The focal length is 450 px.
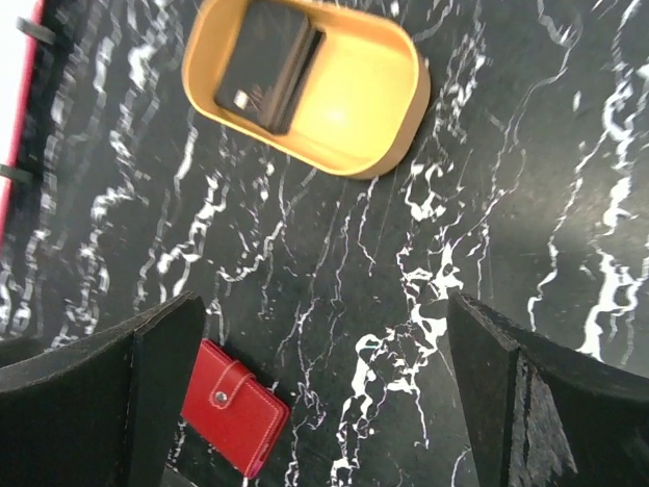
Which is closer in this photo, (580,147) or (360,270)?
(580,147)

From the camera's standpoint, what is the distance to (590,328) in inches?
10.61

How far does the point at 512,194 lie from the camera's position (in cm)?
28.9

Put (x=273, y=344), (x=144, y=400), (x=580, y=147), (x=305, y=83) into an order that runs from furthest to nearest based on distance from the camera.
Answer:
(x=273, y=344) > (x=305, y=83) > (x=580, y=147) > (x=144, y=400)

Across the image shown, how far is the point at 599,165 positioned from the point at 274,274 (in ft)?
0.815

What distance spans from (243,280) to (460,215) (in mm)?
191

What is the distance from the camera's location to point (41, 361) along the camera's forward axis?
0.091m

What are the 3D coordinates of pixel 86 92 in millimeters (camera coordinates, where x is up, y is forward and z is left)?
(158, 482, 248)

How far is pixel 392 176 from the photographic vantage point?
32.8cm

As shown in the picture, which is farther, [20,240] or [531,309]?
[20,240]

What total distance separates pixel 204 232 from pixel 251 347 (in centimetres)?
11.1

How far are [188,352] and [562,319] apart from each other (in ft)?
0.783

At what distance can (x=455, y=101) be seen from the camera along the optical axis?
0.305 meters

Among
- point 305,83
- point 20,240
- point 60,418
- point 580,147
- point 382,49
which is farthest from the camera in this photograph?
point 20,240

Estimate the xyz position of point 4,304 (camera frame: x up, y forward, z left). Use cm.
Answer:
(-7.5, 56.3, 39.0)

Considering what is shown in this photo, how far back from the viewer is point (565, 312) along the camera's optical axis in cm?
27.6

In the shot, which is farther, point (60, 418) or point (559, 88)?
point (559, 88)

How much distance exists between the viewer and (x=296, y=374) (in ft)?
1.213

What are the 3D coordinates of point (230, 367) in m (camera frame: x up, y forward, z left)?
(-0.104, 0.378, 0.078)

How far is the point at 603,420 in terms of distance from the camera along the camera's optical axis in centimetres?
5.8

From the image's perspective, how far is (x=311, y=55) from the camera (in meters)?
0.346

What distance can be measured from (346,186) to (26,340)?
22.7 centimetres

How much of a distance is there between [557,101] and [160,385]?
0.910 ft
